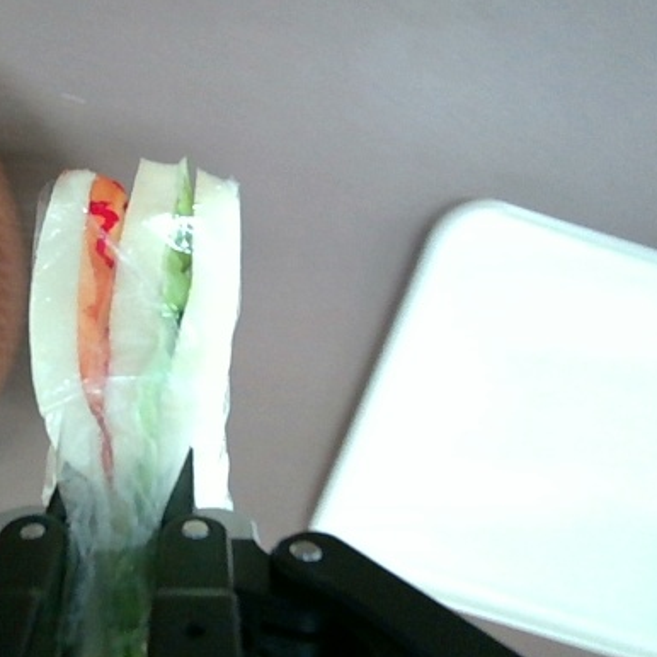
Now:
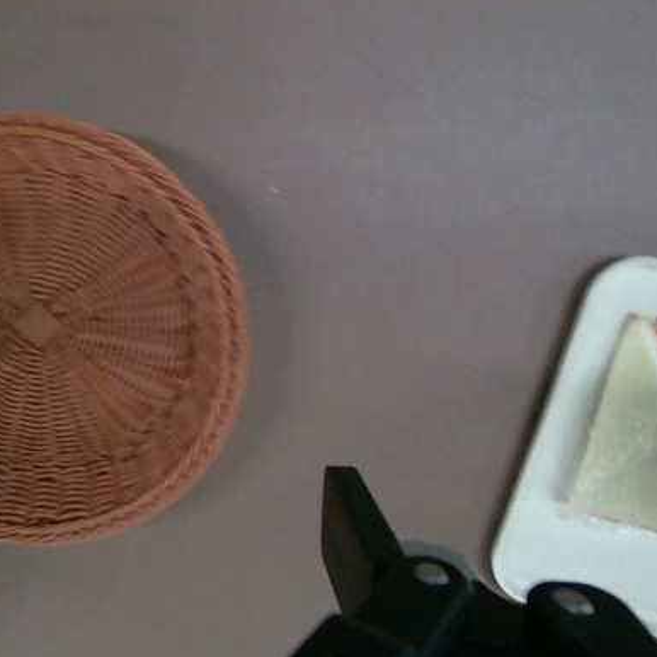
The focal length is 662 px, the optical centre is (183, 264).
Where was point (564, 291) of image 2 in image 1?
[406, 236]
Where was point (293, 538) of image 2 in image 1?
hidden
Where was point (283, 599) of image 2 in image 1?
hidden
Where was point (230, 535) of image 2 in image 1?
[29, 489]
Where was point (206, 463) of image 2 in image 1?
out of view
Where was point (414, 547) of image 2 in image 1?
[230, 509]
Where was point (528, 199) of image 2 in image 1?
[370, 125]
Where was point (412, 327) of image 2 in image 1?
hidden
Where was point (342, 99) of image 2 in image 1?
out of view
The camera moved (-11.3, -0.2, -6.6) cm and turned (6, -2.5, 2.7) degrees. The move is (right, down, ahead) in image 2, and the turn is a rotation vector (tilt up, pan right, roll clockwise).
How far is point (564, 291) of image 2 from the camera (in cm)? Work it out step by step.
Match in image 1: (406, 236)
Lens distortion: small
Without the rotation = (406, 236) rotated by (-6, 2.5, -2.7) degrees = (439, 294)
Parallax in x = 439 - 564 = -125 px
Pixels from centre = 439 - 183 = 256 px
Depth = (focal length * move right - pixels from centre * move ahead) / parallax = (662 * (-11.3) - 256 * (-6.6)) / (-125) = (-7480.6 - (-1689.6)) / (-125) = -5791 / (-125) = 46.3 cm
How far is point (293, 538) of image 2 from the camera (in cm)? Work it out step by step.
Match in image 1: hidden, so can't triangulate
Estimated depth ~ 49.8 cm
